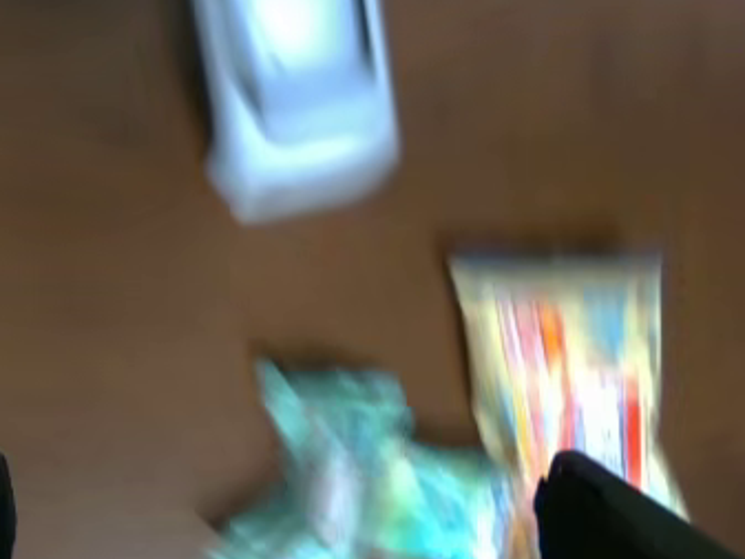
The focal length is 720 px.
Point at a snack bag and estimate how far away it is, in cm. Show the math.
Pixel: (558, 314)
Edge pixels: (488, 447), (655, 431)
Apparent span = sqrt((655 - 488)**2 + (447 - 431)**2) = 168 px
Real span ~ 8.7 cm
Distance from the camera = focal length * real span / apparent span = 720 * 8.7 / 168 = 37.3 cm
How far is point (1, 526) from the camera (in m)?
0.095
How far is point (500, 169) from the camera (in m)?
0.439
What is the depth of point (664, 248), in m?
0.465
